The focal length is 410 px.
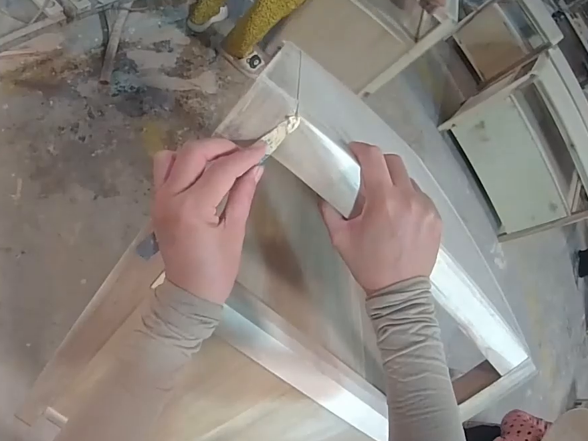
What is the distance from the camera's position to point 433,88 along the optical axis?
229.3 cm

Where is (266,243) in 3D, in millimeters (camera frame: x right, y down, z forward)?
(-36, 30, 542)

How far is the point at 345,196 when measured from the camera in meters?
0.339

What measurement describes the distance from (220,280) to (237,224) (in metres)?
0.043

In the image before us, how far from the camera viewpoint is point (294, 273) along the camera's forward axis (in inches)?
21.61

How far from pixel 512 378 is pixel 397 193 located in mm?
302

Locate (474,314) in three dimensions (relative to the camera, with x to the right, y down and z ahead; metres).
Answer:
(0.188, 0.088, 0.381)

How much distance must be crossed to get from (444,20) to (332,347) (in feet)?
4.186

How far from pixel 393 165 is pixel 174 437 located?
1.609ft

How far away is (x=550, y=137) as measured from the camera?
1918mm

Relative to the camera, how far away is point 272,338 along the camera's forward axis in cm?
41.1

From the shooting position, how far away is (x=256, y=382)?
0.455 metres

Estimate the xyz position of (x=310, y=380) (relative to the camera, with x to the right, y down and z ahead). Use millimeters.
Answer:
(24, 176, 436)

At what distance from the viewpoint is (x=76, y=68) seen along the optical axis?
1220mm

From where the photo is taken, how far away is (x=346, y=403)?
17.87 inches

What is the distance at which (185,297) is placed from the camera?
283mm

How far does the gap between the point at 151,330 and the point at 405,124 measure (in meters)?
2.216
